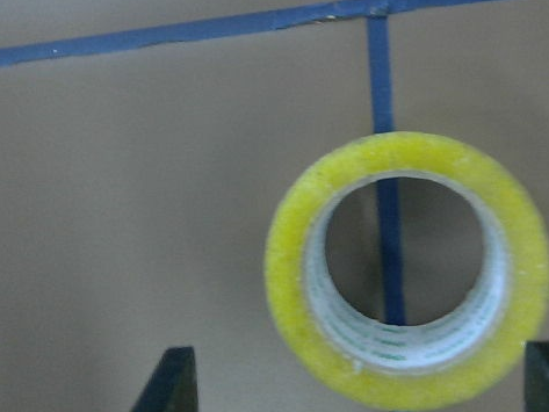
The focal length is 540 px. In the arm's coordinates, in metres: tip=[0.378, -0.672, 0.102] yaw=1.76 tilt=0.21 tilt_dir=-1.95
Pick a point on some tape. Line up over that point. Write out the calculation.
Tape: pixel (434, 364)
Spot straight below the gripper: (379, 287)
Gap right in the picture ≈ 0.024 m
Gap up in the picture ≈ -0.022 m
Picture right, in the arm's axes = (cos(yaw), sin(yaw)) = (cos(1.76), sin(1.76)) = (-0.188, 0.982)
Picture up, in the arm's axes = (-sin(yaw), cos(yaw)) = (-0.982, -0.188)
Move = gap right × picture right + gap up × picture up = 0.024 × (-0.188, 0.982) + (-0.022) × (-0.982, -0.188) = (0.017, 0.028) m
New position = tip + move = (0.378, -0.672) + (0.017, 0.028) = (0.395, -0.644) m
Distance to move = √(0.017² + 0.028²) = 0.033 m
Lined up to begin with (within 0.02 m)? 0.033 ≥ 0.02, so no
